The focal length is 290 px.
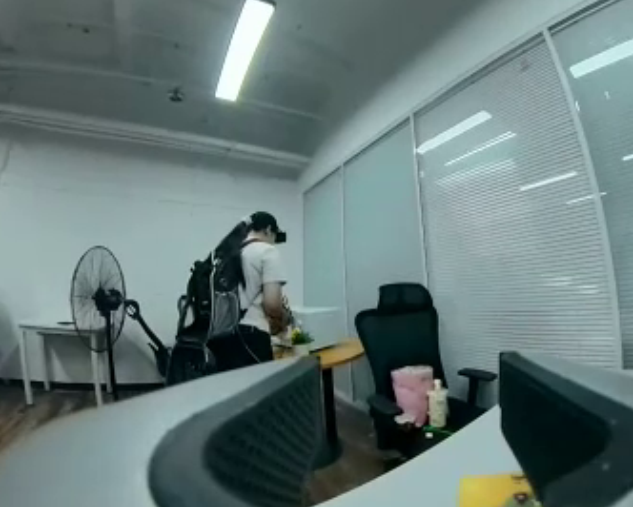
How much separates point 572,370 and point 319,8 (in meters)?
3.065

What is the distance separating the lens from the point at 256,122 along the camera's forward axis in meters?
3.617

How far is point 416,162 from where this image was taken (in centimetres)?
180.7

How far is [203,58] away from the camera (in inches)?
113.07

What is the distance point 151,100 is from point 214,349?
124.33 inches

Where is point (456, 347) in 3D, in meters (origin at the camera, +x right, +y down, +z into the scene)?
(0.767, 0.568, 1.490)

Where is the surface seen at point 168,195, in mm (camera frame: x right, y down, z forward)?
(-1728, -622, 3318)

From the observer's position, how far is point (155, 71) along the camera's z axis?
3070mm

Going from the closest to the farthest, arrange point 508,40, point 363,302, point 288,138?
point 508,40 < point 363,302 < point 288,138

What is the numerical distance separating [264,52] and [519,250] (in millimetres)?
3141

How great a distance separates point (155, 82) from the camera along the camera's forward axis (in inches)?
100.27

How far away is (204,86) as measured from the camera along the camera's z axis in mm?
3327

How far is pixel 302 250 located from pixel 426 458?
3270 mm

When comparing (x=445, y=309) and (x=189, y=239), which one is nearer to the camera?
(x=445, y=309)

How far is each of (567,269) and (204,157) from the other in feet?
12.493

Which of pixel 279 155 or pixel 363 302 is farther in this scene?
pixel 279 155

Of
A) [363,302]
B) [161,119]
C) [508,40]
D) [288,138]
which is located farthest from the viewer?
[288,138]

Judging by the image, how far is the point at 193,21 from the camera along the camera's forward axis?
2.393 meters

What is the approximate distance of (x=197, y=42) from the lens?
266.0cm

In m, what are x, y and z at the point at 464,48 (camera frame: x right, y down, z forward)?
(0.865, -1.316, 1.371)

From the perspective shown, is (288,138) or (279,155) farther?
(288,138)

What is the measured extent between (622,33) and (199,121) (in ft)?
13.345

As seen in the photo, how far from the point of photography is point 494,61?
46.21 inches
